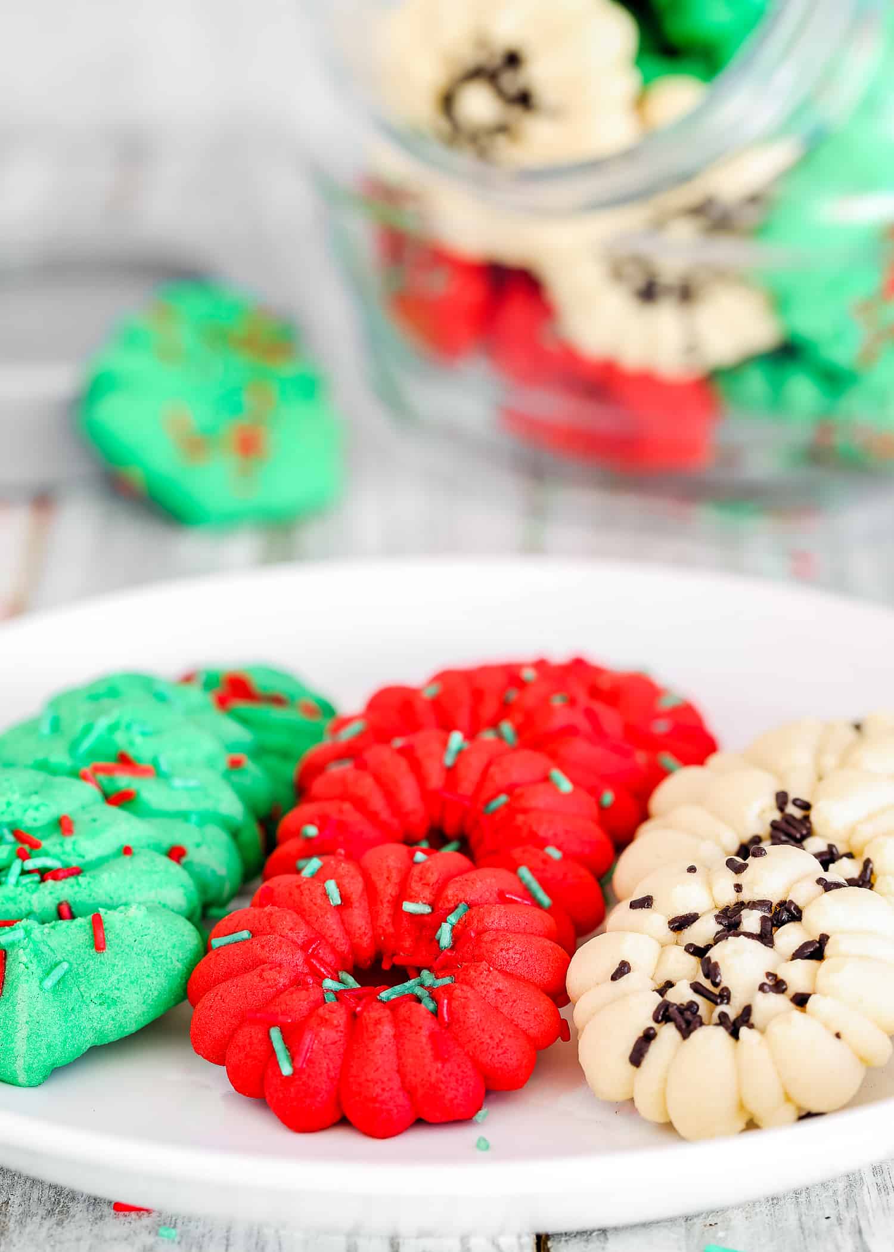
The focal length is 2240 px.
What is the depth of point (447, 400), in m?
0.393
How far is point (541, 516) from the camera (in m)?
0.394
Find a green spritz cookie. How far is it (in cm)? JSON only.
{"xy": [213, 411], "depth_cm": 39.0}
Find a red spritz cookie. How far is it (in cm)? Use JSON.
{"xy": [372, 1017], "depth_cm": 23.6}
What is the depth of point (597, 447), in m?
0.381
